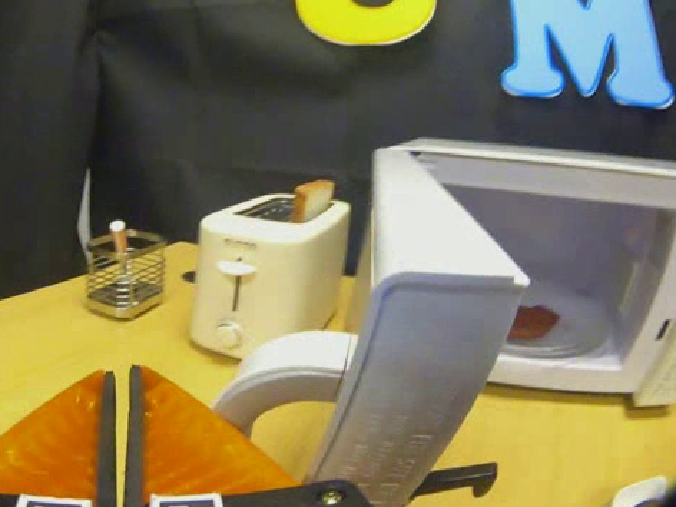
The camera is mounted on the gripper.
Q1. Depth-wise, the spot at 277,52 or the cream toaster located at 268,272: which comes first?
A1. the cream toaster located at 268,272

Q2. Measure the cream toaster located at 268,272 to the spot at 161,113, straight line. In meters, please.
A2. 0.666 m

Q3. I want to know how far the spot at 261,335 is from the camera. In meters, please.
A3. 0.455 m

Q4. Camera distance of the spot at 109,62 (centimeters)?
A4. 87.7 cm

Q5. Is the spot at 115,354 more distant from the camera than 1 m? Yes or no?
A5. no

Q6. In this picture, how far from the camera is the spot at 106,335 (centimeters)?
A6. 48.9 cm

